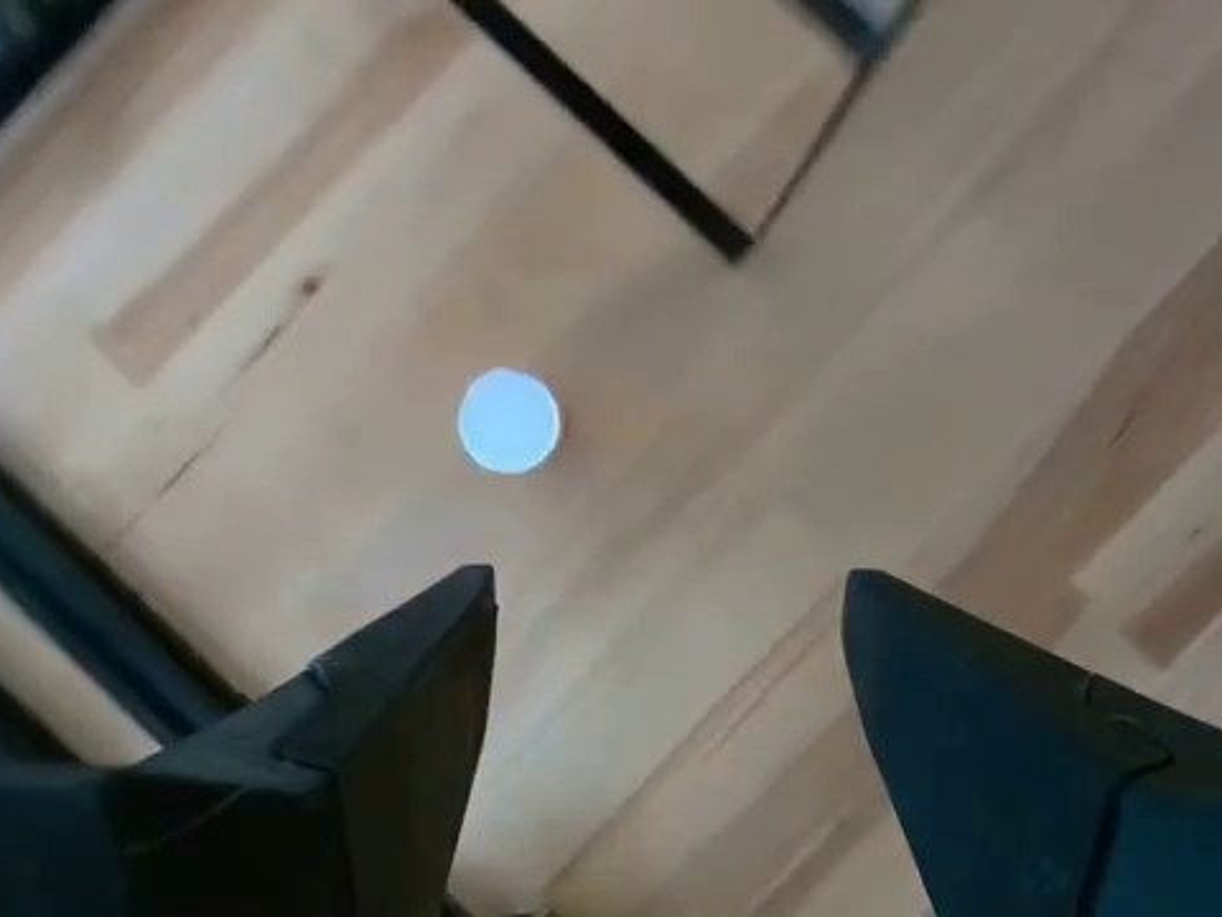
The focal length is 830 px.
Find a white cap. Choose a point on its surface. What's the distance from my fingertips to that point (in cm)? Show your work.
Where the fingertips would meet: at (688, 610), depth ≈ 11.0 cm
White cap: at (507, 411), depth ≈ 21.4 cm
Forward = object depth - fingertip depth = 21.4 - 11.0 = 10.4 cm
Right of the fingertips ≈ -3.7 cm
Down from the fingertips ≈ -3.3 cm
Distance = √(forward² + right² + down²) = √(10.4² + (-3.7)² + (-3.3)²) = 11.5 cm
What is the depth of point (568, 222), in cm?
27.5
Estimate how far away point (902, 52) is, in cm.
27.1
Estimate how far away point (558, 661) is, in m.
0.278
